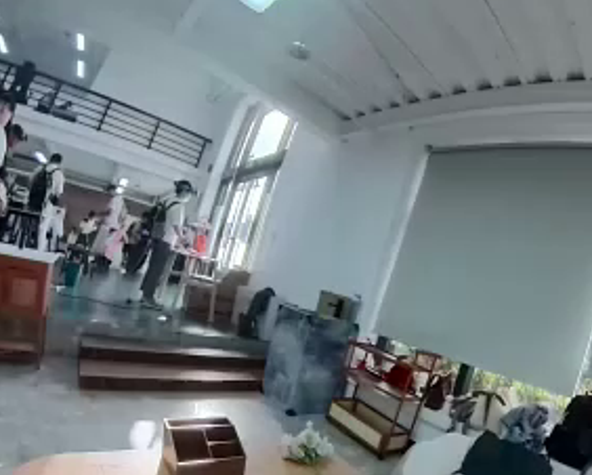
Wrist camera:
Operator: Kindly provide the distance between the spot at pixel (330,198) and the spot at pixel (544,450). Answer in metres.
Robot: Approx. 2.98 meters.
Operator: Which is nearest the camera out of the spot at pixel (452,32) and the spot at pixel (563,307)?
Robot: The spot at pixel (563,307).
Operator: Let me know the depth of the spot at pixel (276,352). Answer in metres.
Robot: Approx. 2.53 meters.
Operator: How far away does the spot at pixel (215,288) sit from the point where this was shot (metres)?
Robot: Approx. 4.01 meters.
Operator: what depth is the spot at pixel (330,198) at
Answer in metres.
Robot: Approx. 3.44 meters.
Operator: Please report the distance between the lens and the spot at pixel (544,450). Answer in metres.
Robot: Approx. 1.12 meters.
